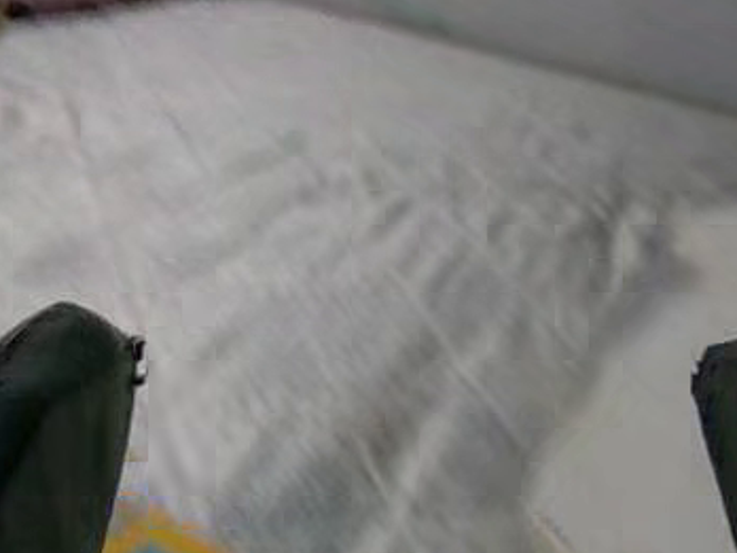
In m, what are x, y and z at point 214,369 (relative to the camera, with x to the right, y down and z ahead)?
(-0.089, 0.054, 0.498)

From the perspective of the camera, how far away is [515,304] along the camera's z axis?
0.642 meters

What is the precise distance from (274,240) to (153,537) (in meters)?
0.326

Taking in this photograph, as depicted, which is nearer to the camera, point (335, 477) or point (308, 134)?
point (335, 477)

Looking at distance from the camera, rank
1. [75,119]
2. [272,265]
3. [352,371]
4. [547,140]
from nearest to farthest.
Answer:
[352,371]
[272,265]
[75,119]
[547,140]

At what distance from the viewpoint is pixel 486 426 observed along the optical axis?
0.497 metres

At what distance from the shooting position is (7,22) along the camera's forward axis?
1095 millimetres

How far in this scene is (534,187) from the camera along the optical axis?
0.871 m

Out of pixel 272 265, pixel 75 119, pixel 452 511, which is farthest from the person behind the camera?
pixel 75 119

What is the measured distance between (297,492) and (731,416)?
0.342 m

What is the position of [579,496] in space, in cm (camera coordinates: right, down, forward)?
(7.1, 7.5, 29.3)

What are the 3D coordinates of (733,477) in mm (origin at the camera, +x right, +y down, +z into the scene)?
(41, 23, 99)

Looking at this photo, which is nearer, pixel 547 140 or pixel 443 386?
pixel 443 386

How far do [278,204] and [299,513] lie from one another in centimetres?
37.0

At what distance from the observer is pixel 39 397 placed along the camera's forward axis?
72 mm

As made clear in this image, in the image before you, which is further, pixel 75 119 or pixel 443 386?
pixel 75 119

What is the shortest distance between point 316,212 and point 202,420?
304 millimetres

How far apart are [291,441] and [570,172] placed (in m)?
0.576

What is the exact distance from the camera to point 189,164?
0.775 metres

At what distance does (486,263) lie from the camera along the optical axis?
69.7 centimetres

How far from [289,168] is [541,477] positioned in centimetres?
52.7

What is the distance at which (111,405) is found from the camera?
0.303 ft

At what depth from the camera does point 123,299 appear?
550 millimetres
